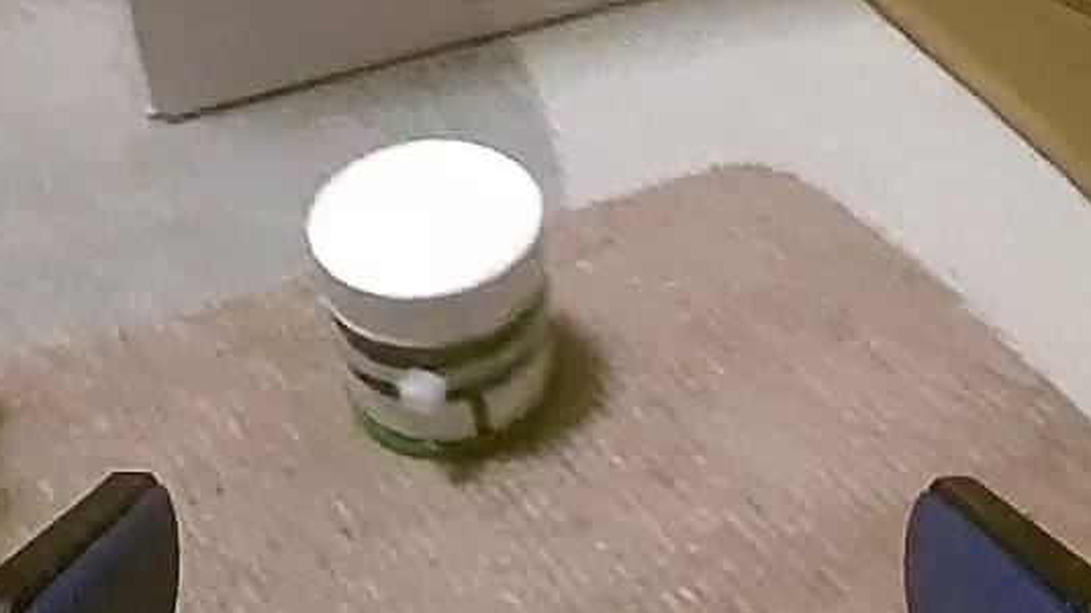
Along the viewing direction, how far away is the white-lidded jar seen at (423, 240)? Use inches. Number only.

7.7

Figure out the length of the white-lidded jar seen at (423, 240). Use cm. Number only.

4.2

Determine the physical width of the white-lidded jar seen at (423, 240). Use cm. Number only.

2.8

